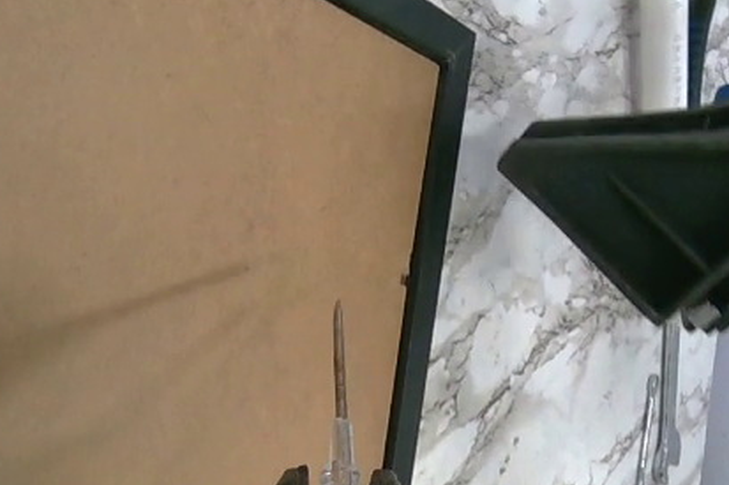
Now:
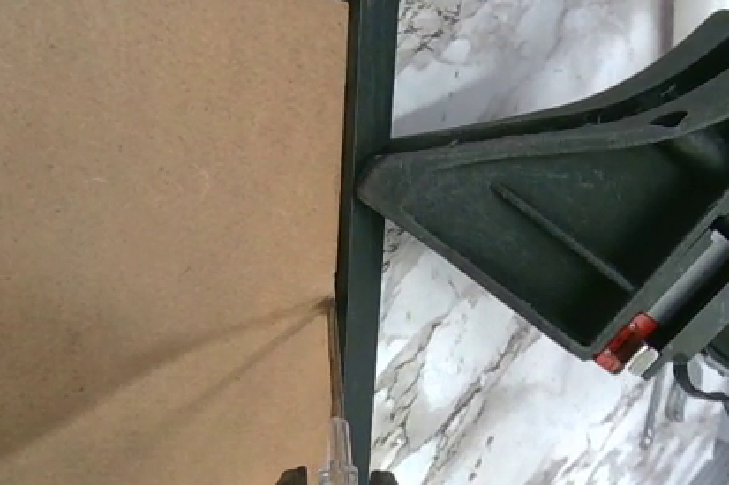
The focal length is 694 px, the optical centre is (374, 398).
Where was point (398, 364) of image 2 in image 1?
[453, 340]
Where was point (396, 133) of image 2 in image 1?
[462, 154]
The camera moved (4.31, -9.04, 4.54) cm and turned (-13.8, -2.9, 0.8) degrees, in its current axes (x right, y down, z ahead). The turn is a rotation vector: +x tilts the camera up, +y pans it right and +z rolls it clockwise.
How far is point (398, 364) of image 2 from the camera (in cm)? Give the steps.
In image 1: (453, 340)
Lens distortion: small
Corrected for the turn = (453, 340) rotated by (13.8, 2.9, -0.8) degrees = (492, 162)
Parallax in y = 162 - 364 = -202 px
Pixels from centre = 162 - 398 = -236 px
Depth = (focal length × move down - pixels from centre × move ahead) / parallax = (694 × (-9.04) - (-236) × 4.54) / (-202) = (-6273.76 - (-1071.44)) / (-202) = -5202.32 / (-202) = 25.8 cm
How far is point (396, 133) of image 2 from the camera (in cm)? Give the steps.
In image 1: (462, 154)
Lens distortion: small
Corrected for the turn = (462, 154) rotated by (13.8, 2.9, -0.8) degrees = (507, -61)
Parallax in y = -61 - 133 = -194 px
Pixels from centre = -61 - 398 = -459 px
Depth = (focal length × move down - pixels from centre × move ahead) / parallax = (694 × (-9.04) - (-459) × 4.54) / (-194) = (-6273.76 - (-2083.86)) / (-194) = -4189.9 / (-194) = 21.6 cm
